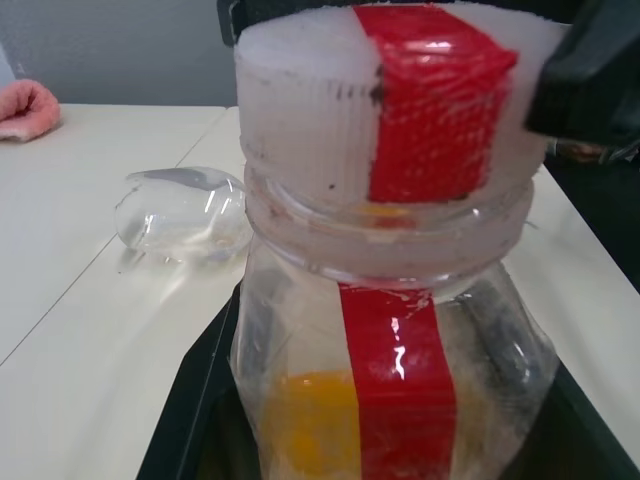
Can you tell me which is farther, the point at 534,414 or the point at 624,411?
the point at 624,411

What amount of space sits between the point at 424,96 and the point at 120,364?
231 mm

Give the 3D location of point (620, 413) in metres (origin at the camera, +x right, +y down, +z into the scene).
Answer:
(0.158, 0.091, 0.205)

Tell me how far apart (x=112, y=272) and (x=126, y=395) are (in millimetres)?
111

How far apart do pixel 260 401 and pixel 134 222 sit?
0.260 metres

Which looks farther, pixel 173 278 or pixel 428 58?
pixel 173 278

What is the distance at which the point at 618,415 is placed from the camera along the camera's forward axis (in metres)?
0.203

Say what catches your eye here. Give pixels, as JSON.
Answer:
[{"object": "bottle", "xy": [389, 380]}, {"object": "red strip", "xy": [399, 329]}]

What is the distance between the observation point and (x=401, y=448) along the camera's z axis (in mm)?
57

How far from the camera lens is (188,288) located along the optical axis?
0.903 feet

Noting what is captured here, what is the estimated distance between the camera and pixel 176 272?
286 millimetres

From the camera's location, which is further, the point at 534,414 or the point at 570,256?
the point at 570,256

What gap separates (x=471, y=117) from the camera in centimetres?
7.3

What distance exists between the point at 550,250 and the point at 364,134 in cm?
29.7

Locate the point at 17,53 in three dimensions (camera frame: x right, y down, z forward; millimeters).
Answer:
(-510, -318, 648)

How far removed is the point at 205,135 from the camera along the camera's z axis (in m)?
0.503

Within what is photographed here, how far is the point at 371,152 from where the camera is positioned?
7.5 centimetres

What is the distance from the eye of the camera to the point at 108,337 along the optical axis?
0.244m
